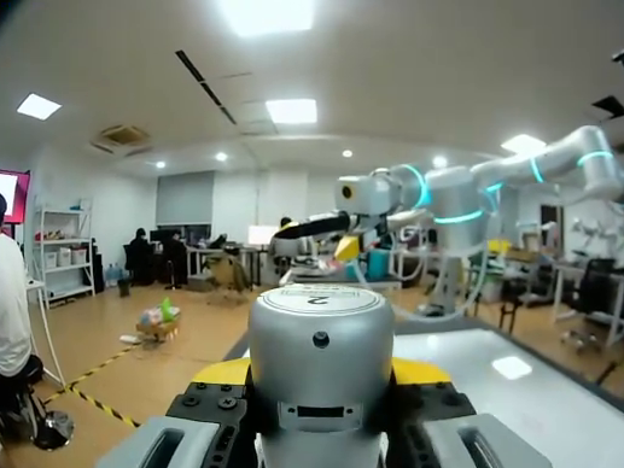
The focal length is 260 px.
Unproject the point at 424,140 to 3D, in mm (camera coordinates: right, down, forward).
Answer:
(1789, -1547, 3672)

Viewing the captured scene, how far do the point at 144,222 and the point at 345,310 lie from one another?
606.4 cm

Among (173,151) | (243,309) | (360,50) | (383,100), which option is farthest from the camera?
(173,151)

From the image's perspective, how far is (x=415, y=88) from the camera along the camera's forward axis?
2317 millimetres

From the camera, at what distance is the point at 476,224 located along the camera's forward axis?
0.41 metres

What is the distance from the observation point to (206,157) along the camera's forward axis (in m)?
4.39

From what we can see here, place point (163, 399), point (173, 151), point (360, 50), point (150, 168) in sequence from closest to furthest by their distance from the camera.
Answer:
point (163, 399) < point (360, 50) < point (173, 151) < point (150, 168)

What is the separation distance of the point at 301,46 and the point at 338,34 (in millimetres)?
350

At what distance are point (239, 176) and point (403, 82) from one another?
3701 millimetres

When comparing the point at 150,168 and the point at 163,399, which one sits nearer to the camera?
the point at 163,399

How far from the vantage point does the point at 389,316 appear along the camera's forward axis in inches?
3.05

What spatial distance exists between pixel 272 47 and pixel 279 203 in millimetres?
3381

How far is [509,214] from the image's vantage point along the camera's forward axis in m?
3.95

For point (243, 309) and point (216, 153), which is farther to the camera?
point (216, 153)

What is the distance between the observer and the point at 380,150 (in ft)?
13.54

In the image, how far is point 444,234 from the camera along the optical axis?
44.9 cm

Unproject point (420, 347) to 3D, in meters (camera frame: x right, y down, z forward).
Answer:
(0.233, 0.244, 0.476)

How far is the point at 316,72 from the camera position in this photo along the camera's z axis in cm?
221.9

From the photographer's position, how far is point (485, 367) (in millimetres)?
345

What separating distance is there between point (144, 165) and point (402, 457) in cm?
567.5

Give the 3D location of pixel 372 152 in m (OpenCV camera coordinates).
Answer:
(1.054, -1.461, 4.306)

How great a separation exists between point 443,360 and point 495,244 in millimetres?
4734

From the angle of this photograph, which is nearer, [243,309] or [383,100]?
[383,100]
